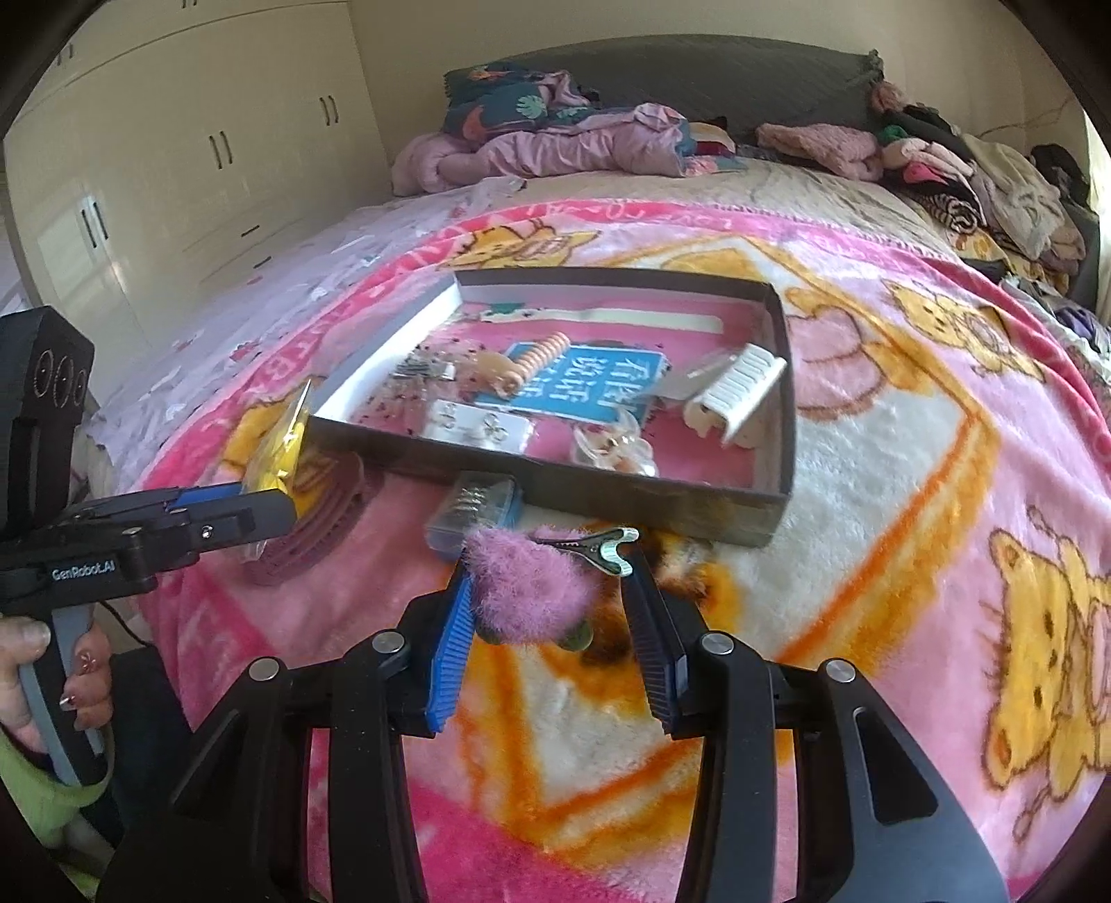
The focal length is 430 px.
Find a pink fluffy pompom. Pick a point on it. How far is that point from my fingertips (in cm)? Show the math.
Where the fingertips would meet: pixel (554, 574), depth ≈ 12.9 cm
Pink fluffy pompom: pixel (534, 590), depth ≈ 10.1 cm
Forward = object depth - fingertip depth = 10.1 - 12.9 = -2.8 cm
Right of the fingertips ≈ -0.5 cm
Down from the fingertips ≈ -0.4 cm
Total distance = √(forward² + right² + down²) = √((-2.8)² + (-0.5)² + (-0.4)²) = 2.9 cm
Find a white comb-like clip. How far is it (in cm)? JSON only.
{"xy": [730, 399], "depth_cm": 19.9}
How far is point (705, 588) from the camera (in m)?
0.17
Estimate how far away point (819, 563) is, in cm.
16.6
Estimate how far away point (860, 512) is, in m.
0.18
